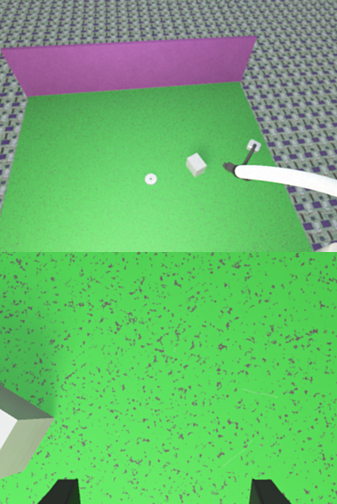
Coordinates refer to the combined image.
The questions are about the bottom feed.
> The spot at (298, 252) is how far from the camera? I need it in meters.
0.322 meters
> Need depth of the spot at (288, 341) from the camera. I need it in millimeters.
316 millimeters
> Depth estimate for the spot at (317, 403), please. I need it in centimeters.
30.9 centimeters
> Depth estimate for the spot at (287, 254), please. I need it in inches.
12.7 inches
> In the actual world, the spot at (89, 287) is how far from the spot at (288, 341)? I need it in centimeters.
18.9 centimeters
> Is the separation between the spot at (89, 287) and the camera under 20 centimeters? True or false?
False
